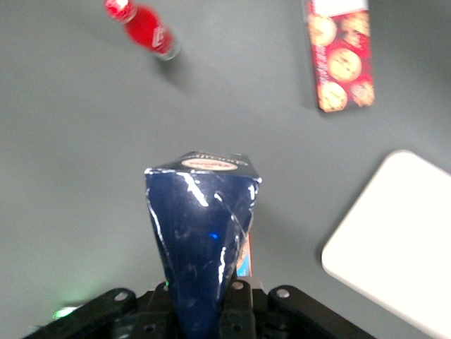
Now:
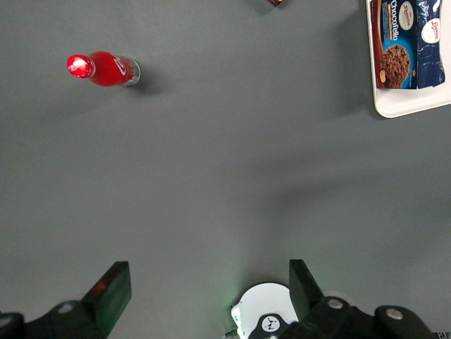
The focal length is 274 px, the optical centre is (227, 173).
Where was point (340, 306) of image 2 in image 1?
on the gripper
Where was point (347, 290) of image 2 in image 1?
out of view
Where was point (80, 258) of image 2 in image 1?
out of view
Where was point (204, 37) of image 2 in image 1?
[100, 83]
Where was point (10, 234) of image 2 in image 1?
out of view
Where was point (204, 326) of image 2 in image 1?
out of view
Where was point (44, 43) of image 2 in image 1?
out of view
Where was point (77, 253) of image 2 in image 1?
out of view
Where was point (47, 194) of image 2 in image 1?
out of view
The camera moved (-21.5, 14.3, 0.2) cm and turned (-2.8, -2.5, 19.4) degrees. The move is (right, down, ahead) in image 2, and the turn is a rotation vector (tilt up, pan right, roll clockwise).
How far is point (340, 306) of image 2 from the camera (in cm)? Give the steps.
In image 1: it moves with the camera, so can't triangulate
Depth by eye ~ 10.1 cm
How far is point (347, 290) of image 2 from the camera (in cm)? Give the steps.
In image 1: out of view, so can't triangulate
Depth by eye ~ 67.6 cm
